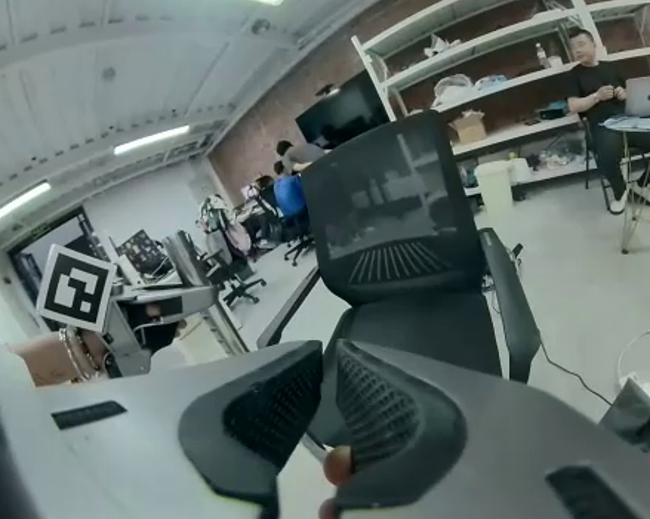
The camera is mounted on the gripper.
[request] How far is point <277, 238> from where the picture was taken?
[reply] Approx. 2886 millimetres.
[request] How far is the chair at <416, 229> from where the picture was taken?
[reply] Approx. 590 millimetres.
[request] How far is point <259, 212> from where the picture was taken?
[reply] Approx. 4066 millimetres.
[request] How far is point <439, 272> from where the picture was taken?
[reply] Approx. 595 millimetres.
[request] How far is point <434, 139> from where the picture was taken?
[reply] Approx. 494 millimetres.
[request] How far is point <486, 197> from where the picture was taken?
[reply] Approx. 1699 millimetres.
